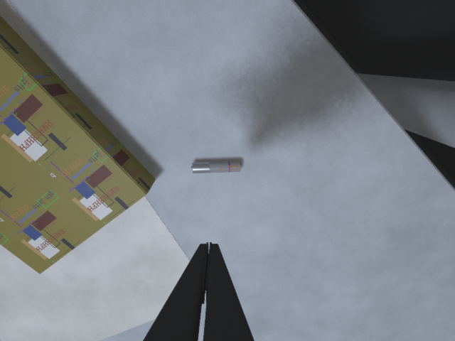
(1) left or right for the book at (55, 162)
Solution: Going by the photo, left.
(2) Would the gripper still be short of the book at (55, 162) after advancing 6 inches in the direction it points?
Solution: no
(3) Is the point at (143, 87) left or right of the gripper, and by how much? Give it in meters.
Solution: 0.059 meters to the left.
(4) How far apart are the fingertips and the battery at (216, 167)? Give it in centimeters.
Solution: It measures 9.8 centimeters.
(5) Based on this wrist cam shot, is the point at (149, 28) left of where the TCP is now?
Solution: yes
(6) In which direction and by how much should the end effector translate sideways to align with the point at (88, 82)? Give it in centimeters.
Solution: 10.5 centimeters to the left, more or less.
